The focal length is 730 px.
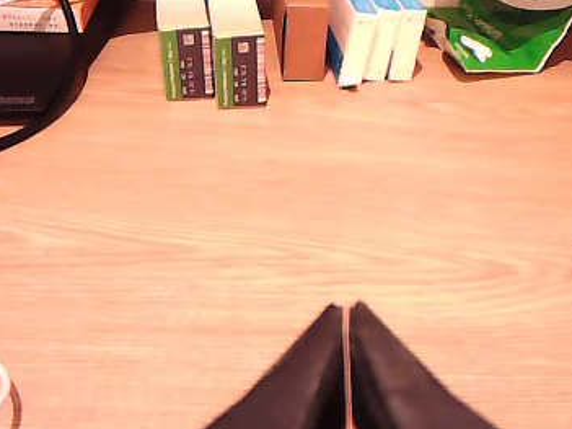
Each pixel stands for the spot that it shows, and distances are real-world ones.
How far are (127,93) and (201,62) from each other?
57mm

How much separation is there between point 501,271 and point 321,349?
0.25 m

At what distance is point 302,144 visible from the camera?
43.7 cm

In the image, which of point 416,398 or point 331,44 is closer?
point 416,398

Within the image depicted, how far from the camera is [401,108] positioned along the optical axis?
0.47 m

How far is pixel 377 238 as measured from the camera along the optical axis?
362 mm

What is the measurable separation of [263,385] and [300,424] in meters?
0.01

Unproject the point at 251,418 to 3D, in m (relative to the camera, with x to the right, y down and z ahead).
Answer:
(-0.004, 0.025, 0.092)

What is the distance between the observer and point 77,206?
388 mm

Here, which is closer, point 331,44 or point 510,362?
point 510,362

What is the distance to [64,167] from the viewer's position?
16.44 inches

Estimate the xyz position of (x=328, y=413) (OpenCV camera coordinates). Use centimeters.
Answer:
(0.6, 2.8, 10.5)

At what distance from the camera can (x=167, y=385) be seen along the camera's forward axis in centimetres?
29.1

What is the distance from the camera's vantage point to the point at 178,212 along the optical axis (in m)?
0.38

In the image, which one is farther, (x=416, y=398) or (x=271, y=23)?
(x=271, y=23)

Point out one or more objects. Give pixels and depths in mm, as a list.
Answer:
- wooden desk [571, 237]: 361 mm

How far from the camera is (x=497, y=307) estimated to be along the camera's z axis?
0.32 m

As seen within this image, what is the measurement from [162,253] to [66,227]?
5.4cm
